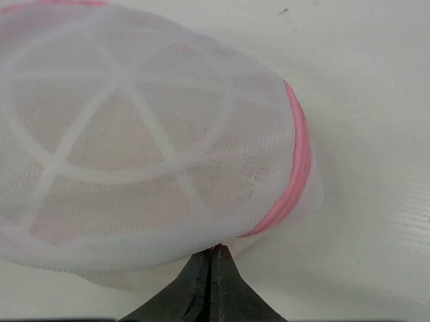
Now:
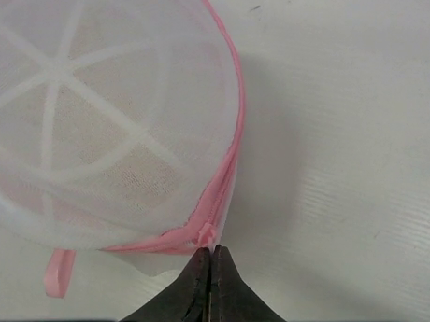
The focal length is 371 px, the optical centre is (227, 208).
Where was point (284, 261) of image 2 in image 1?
[347, 256]
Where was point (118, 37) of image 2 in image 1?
[195, 47]
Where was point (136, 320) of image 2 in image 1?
on the gripper
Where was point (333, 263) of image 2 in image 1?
[397, 254]
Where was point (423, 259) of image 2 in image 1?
out of view
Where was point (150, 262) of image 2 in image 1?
hidden
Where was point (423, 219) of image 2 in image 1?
out of view
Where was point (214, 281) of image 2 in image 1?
on the gripper
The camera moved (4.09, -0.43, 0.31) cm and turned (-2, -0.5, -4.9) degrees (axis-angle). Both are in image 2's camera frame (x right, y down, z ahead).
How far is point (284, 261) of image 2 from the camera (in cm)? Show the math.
Same point in image 1: (347, 256)
Lens distortion: small
Corrected for the turn = (347, 256) rotated by (2, 0.5, 4.9) degrees = (346, 253)
Parallax in x = 346 - 284 = 62 px
Pixels from centre = 346 - 227 = 119 px
Depth = (focal length · move right - pixels from centre · move ahead) / parallax = (371 · 4.09 - 119 · 0.31) / 62 = (1517.39 - 36.89) / 62 = 1480.5 / 62 = 23.9 cm
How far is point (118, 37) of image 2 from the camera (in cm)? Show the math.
Same point in image 1: (195, 47)
Lens distortion: small
Corrected for the turn = (195, 47) rotated by (2, 0.5, 4.9) degrees = (212, 29)
Parallax in x = 212 - 118 = 94 px
Pixels from centre = 212 - 227 = -15 px
Depth = (focal length · move right - pixels from centre · move ahead) / parallax = (371 · 4.09 - (-15) · 0.31) / 94 = (1517.39 - (-4.65)) / 94 = 1522.04 / 94 = 16.2 cm
